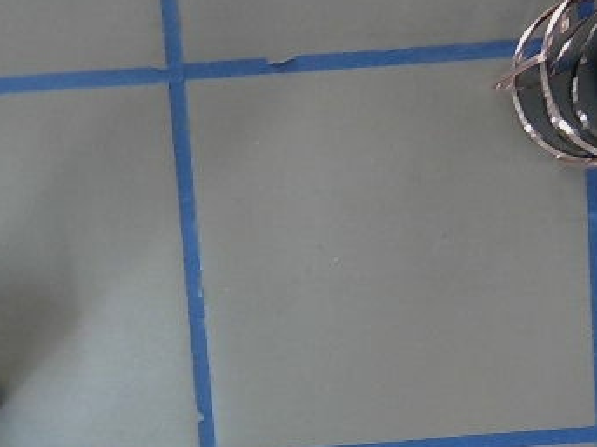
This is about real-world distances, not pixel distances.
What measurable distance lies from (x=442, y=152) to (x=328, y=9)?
0.107 meters

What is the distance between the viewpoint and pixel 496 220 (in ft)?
1.561

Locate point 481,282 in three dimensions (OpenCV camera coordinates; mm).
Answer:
(110, 36, 479)

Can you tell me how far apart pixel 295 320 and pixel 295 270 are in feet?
0.101

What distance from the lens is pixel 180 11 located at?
0.475 meters

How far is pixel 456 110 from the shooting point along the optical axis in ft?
1.548

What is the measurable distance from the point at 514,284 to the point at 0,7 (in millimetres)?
343

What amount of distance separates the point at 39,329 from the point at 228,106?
176mm

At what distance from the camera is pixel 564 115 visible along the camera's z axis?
35.7cm

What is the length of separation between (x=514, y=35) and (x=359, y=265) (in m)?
0.164

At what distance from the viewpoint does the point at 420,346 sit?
48.4cm

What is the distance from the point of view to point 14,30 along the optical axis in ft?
1.578

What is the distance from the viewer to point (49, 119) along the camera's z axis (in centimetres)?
48.4

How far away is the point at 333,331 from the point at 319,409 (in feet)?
0.162

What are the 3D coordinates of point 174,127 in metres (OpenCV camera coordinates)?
(-0.072, -0.056, 0.481)

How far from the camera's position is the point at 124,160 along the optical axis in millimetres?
484

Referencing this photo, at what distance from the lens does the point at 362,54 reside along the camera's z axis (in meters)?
0.472

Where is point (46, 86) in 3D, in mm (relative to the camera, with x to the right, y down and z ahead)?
(-147, -80, 482)
